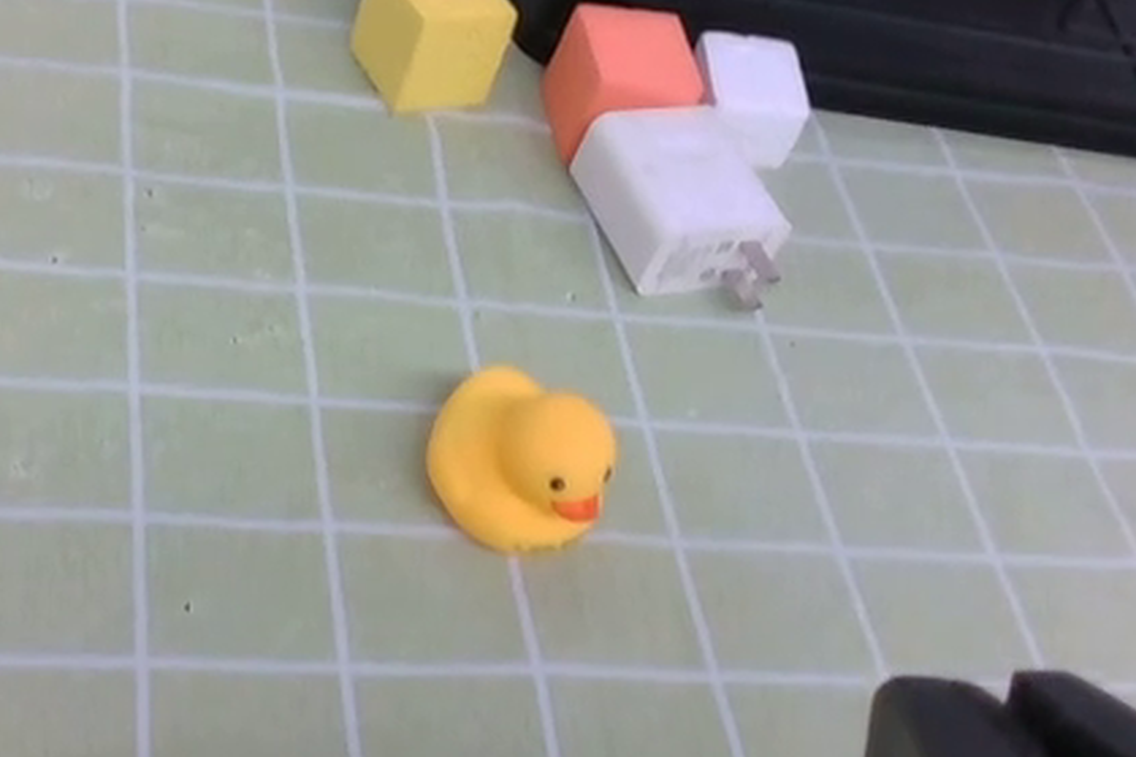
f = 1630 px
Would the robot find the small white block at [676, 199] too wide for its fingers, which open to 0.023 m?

yes

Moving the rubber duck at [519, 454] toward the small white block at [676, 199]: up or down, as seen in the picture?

up

